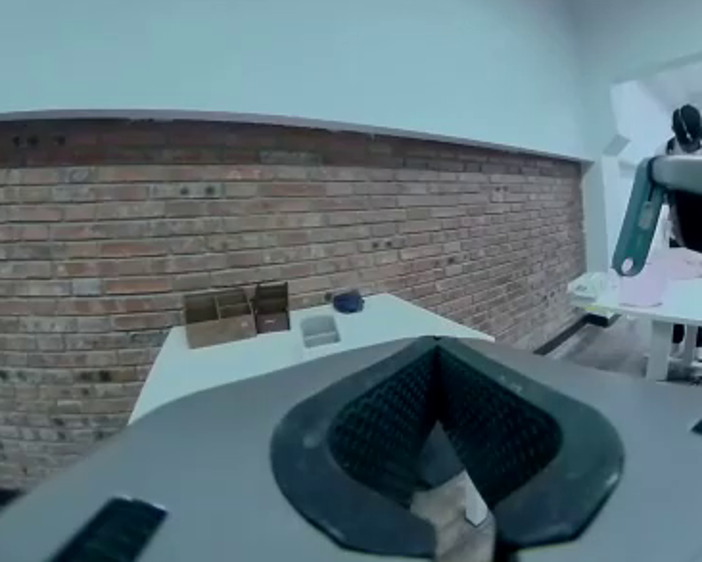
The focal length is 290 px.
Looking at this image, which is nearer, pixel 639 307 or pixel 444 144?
pixel 639 307

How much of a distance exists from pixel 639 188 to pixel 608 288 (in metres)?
0.913

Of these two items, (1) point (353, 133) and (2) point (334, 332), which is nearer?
(2) point (334, 332)

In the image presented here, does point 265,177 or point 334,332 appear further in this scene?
point 265,177

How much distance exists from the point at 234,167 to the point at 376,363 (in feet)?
3.350

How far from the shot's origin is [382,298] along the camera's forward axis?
116.9 centimetres

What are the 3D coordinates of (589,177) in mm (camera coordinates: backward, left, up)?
(-1666, -1860, 734)

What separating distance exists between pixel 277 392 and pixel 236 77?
987 mm

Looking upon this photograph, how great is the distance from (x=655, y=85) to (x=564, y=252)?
414.5cm

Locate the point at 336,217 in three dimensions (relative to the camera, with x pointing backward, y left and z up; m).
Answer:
(-1.106, 0.059, 0.238)

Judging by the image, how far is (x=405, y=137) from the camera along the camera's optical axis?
1069mm

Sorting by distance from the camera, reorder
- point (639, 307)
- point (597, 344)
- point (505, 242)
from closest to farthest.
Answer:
1. point (639, 307)
2. point (505, 242)
3. point (597, 344)

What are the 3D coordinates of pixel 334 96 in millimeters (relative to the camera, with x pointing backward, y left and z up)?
(-875, 84, 620)

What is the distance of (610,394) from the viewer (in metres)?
0.060

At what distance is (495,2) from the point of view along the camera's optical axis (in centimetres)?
101.3

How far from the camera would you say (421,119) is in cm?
100.8

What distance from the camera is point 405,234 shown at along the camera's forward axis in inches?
48.27

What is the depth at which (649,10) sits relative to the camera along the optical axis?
754 mm

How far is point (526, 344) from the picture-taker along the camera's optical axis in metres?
1.686

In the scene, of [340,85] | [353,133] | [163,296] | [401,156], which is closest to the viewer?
[340,85]

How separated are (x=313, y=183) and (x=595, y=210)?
7.039 ft

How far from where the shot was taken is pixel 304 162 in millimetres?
1021

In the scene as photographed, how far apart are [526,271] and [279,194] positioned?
1.467 m
